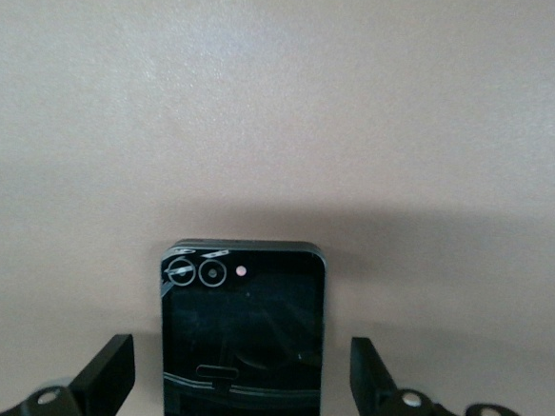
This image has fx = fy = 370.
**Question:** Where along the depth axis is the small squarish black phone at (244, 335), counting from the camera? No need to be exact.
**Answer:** I'd estimate 159 millimetres.

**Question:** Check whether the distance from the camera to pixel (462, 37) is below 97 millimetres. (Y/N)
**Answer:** N

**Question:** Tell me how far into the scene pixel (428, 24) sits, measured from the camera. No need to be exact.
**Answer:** Its depth is about 157 millimetres.

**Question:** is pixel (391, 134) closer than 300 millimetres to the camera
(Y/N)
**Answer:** Y

